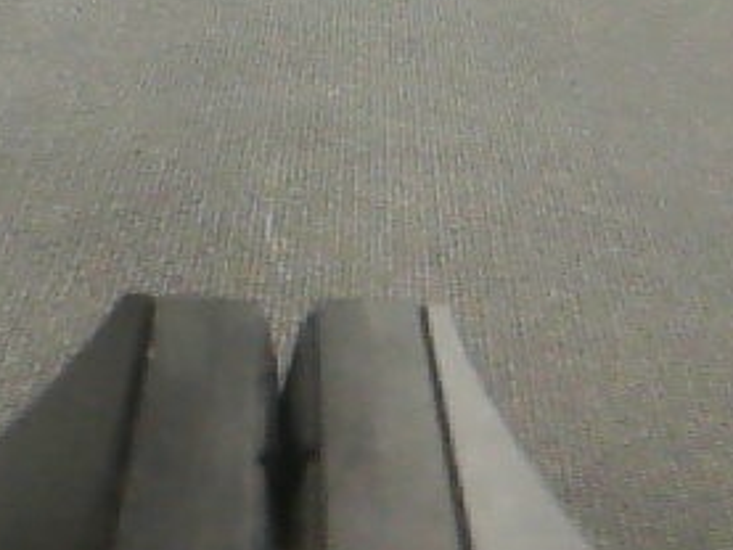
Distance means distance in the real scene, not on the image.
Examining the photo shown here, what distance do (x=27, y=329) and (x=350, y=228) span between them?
104 millimetres

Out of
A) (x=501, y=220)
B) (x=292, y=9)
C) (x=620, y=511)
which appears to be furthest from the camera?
(x=292, y=9)

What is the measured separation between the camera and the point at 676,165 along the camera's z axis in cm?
44.4

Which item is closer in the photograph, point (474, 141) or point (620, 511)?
point (620, 511)

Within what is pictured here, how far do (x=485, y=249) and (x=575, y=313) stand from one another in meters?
0.036

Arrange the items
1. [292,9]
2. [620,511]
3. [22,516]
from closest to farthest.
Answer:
[22,516], [620,511], [292,9]

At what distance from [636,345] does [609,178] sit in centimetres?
8.9

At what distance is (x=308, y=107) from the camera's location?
0.448 meters

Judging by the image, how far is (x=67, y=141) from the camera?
0.405 meters

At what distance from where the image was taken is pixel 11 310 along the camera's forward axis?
336 millimetres

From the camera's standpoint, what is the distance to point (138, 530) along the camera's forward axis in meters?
0.083

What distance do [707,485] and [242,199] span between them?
153 millimetres

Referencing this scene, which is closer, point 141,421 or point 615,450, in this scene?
point 141,421

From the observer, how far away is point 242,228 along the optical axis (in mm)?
378

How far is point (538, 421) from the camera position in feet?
1.118

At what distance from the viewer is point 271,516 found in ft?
0.297

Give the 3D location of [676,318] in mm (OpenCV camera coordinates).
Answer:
(83, 11, 369)

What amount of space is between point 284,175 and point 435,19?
153mm

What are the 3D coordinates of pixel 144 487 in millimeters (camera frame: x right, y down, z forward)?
(-15, 14, 88)

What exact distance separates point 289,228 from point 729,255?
0.129 m

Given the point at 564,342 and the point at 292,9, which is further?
the point at 292,9

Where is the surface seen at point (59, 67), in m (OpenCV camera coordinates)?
(-0.106, -0.072, 0.444)

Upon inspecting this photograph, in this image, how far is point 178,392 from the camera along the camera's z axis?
9.8 centimetres
